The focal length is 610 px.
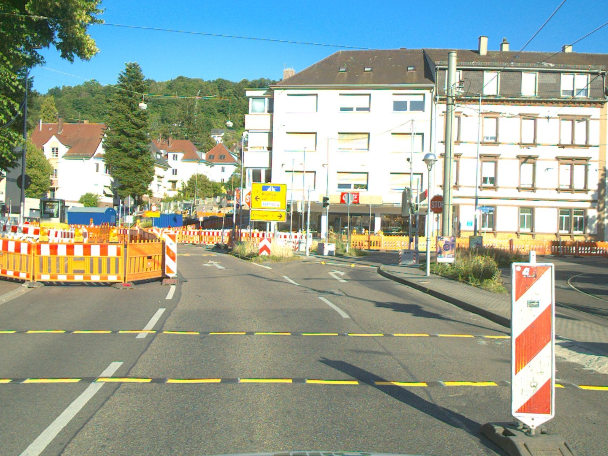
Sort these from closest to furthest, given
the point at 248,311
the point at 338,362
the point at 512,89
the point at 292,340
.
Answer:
the point at 338,362 < the point at 292,340 < the point at 248,311 < the point at 512,89

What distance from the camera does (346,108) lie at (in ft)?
161

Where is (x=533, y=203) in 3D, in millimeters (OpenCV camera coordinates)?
(17827, -1793, 48039)

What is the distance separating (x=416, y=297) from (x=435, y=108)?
3622cm

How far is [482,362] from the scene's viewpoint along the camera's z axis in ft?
23.4

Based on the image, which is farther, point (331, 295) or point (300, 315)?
point (331, 295)

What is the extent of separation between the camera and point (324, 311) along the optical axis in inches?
441

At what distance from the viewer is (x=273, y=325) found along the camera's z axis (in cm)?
958

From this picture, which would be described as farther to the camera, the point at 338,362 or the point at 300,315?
the point at 300,315

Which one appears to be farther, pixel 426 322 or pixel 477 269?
pixel 477 269

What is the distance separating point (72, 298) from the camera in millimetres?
12532

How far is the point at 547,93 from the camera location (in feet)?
158

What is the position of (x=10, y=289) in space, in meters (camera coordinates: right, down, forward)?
(-6.71, 1.35, 13.91)

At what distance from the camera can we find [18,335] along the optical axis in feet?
28.1

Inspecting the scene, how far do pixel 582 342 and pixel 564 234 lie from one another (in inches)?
1693

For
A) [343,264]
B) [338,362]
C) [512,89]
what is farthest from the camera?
[512,89]

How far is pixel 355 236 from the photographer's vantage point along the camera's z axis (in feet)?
140

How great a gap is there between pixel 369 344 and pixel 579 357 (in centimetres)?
259

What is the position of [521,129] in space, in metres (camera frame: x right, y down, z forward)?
(16.89, -7.31, 48.11)

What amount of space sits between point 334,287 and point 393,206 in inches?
1247

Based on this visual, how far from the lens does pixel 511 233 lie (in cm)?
4803

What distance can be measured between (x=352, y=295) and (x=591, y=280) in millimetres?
12121

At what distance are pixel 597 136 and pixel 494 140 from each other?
7.86 m
